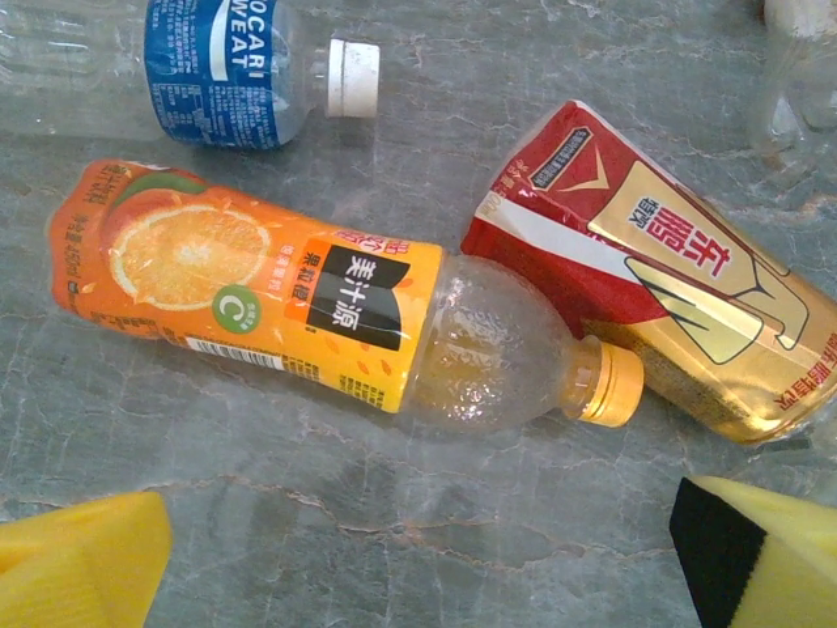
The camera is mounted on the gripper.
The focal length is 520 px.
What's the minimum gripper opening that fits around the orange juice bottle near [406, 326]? ~5.3 cm
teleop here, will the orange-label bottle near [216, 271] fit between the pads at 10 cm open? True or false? true
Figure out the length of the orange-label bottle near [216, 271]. ~12.0 cm
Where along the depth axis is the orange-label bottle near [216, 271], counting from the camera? ~16.3 cm
